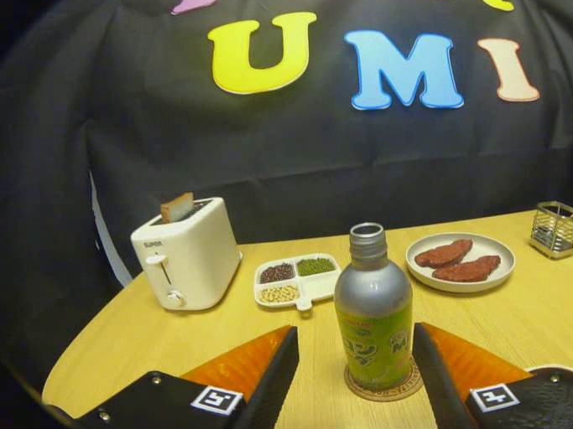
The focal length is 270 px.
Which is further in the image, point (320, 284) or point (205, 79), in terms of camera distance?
point (205, 79)

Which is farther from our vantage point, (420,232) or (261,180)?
(261,180)

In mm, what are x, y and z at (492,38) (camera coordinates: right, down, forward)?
(578, -666, 501)

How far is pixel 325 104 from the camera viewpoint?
632 millimetres

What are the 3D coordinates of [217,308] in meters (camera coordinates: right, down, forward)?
(-0.118, 0.168, 0.411)

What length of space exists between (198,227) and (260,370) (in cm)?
31.7

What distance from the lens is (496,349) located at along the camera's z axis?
20.2cm

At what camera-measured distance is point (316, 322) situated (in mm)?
341

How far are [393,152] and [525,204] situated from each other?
1.659 feet

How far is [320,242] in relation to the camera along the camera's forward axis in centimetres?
60.3

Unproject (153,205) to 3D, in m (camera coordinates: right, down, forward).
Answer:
(-0.392, -0.031, 0.732)

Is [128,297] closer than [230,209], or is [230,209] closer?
[128,297]

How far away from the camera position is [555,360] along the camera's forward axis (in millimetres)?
142

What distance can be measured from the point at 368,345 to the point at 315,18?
83.6 cm

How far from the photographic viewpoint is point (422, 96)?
0.602 meters

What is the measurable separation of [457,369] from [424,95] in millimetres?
742

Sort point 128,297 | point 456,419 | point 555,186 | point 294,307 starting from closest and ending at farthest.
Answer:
point 456,419
point 294,307
point 128,297
point 555,186

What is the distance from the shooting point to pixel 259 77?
0.627 meters

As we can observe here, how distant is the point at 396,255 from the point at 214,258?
12.74 inches

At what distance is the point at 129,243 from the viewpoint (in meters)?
0.775

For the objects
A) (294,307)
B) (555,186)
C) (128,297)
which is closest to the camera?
(294,307)

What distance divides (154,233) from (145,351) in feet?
0.656

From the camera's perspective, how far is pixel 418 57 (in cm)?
57.2
